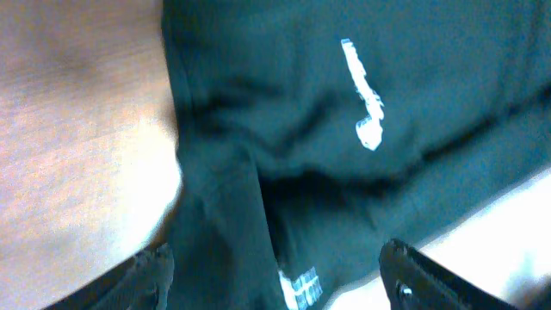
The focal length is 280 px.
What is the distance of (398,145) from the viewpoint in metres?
0.260

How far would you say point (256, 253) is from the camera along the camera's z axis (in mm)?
185

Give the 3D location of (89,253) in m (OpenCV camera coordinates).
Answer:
(-0.119, 0.062, 0.175)

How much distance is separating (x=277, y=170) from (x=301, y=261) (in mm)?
68

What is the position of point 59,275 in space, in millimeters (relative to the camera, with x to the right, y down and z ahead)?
(-134, 74, 171)

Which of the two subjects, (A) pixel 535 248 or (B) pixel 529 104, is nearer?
(B) pixel 529 104

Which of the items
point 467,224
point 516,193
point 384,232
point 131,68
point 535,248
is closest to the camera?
point 131,68

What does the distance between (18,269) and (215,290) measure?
115mm

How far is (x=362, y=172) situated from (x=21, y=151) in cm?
23.7

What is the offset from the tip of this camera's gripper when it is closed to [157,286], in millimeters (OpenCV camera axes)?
(-35, 6, -11)

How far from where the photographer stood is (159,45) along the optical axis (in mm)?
174

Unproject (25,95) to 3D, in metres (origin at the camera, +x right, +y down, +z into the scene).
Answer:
(-0.138, -0.033, 0.152)

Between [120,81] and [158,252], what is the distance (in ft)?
0.414

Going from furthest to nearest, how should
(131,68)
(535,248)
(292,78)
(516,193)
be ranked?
(535,248)
(516,193)
(292,78)
(131,68)

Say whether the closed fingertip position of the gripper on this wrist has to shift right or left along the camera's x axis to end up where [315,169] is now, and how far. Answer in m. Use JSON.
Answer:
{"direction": "right", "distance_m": 0.032}

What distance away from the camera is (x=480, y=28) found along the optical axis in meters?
0.282

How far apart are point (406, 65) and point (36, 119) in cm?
27.6

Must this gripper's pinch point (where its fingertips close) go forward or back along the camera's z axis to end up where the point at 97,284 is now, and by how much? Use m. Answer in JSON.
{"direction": "back", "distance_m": 0.032}

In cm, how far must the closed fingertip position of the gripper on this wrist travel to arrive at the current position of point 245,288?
10.3

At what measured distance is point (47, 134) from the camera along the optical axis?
6.23 inches

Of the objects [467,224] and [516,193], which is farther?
[516,193]

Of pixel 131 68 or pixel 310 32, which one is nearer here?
pixel 131 68

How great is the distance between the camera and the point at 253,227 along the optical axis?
0.187 metres

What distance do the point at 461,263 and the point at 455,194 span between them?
0.094 metres

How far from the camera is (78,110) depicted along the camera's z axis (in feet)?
0.532

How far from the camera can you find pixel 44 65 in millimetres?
153

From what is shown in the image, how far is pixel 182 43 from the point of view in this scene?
0.581 feet
